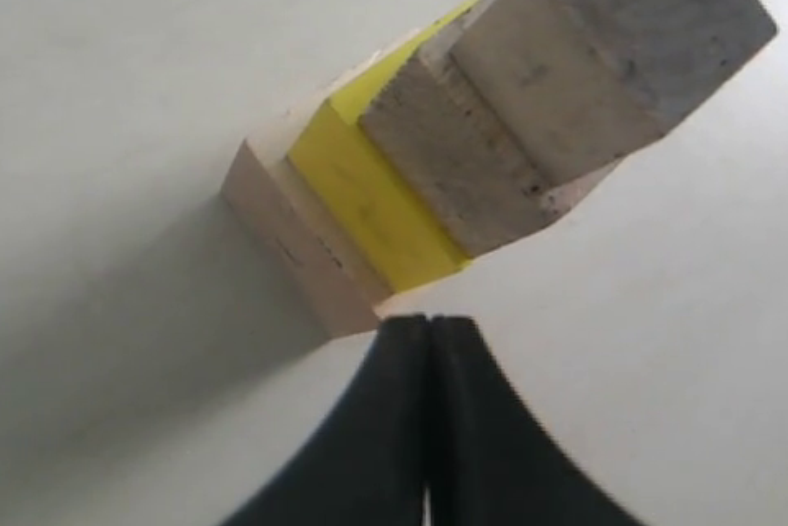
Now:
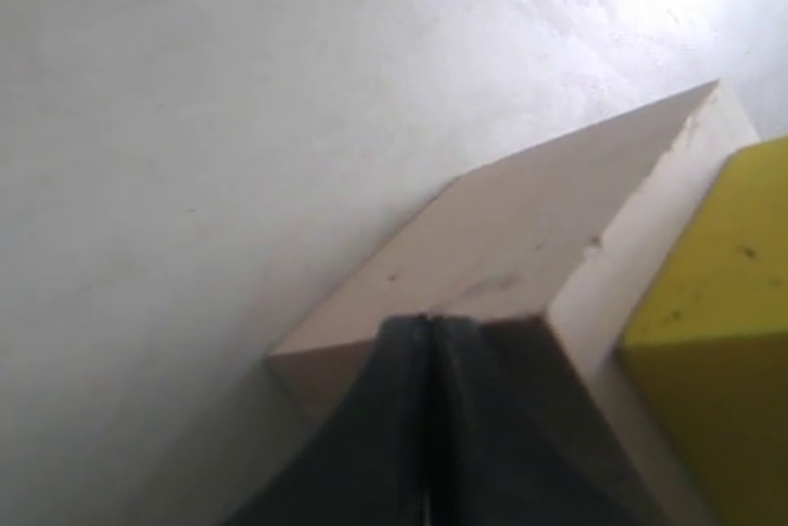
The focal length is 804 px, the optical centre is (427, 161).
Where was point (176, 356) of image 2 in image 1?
[171, 189]
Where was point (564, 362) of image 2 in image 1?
[258, 160]
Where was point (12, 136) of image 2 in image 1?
[93, 89]
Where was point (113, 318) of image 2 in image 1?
[140, 170]
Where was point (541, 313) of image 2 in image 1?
[246, 139]
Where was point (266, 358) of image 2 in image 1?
[221, 191]
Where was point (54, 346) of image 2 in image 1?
[112, 181]
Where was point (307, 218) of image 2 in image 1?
[249, 124]
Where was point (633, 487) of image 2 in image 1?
[298, 216]
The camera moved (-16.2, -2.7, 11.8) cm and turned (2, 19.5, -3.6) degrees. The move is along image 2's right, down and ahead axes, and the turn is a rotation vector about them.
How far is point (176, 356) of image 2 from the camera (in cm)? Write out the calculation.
Same point in image 1: (171, 189)
Lens distortion: small
Without the rotation = (171, 189) rotated by (-2, -19.5, 3.6) degrees = (-186, 197)
Shift in x = -186 - 176 = -362 px
Pixels from centre = -186 - 427 = -613 px
Depth = (focal length * move right - pixels from centre * move ahead) / shift = (804 * (-16.2) - (-613) * 11.8) / (-362) = (-13024.8 - (-7233.4)) / (-362) = -5791.4 / (-362) = 16.0 cm
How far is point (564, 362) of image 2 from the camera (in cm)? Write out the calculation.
Same point in image 1: (258, 160)
Lens distortion: small
Without the rotation = (258, 160) rotated by (-2, -19.5, 3.6) degrees = (-64, 169)
Shift in x = -64 - 564 = -628 px
Pixels from centre = -64 - 427 = -491 px
Depth = (focal length * move right - pixels from centre * move ahead) / shift = (804 * (-16.2) - (-491) * 11.8) / (-628) = (-13024.8 - (-5793.8)) / (-628) = -7231 / (-628) = 11.5 cm
